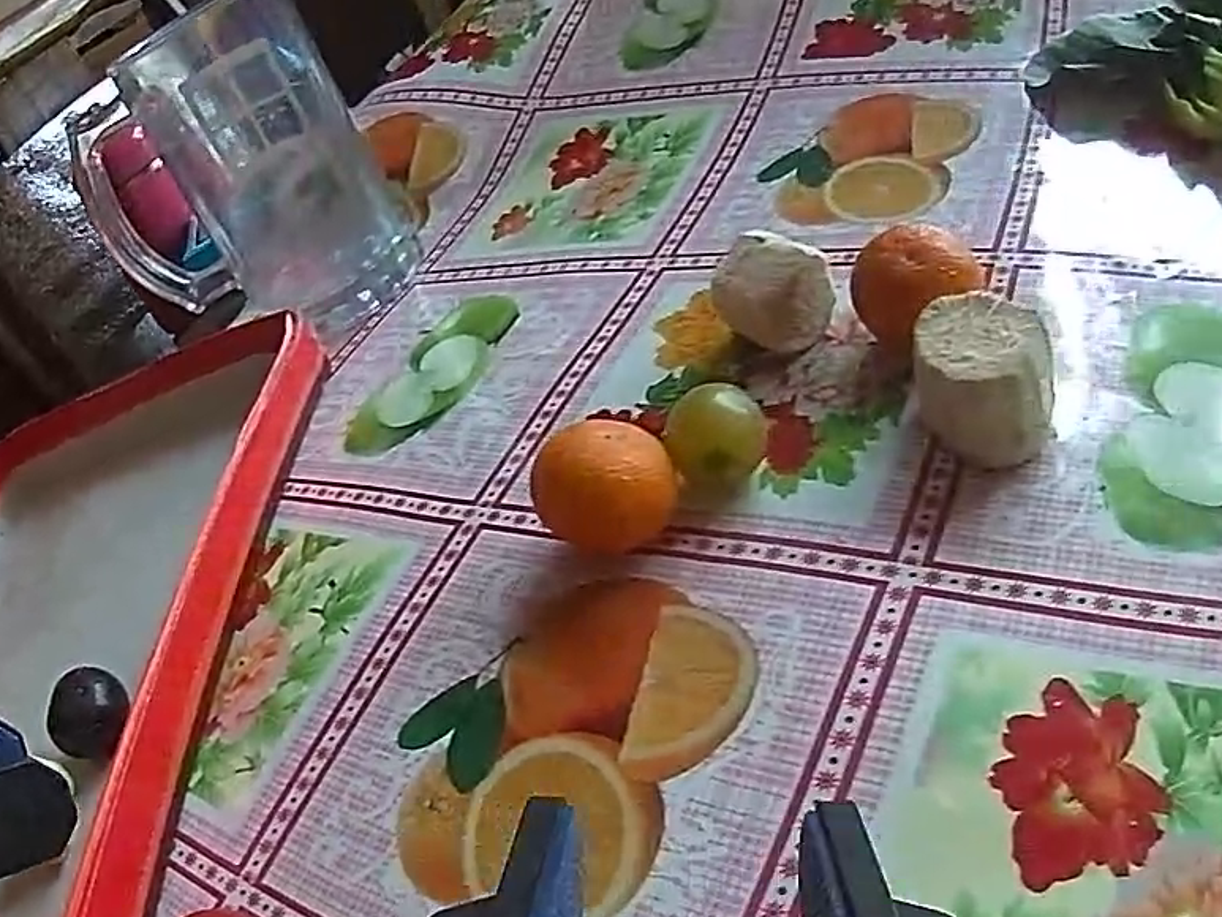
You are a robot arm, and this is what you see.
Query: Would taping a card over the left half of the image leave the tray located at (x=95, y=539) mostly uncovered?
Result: no
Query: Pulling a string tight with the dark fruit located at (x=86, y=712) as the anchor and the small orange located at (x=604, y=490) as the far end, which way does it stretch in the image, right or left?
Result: right
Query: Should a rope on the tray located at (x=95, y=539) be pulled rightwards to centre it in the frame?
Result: yes
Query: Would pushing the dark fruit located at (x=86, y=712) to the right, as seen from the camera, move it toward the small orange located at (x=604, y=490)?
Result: yes
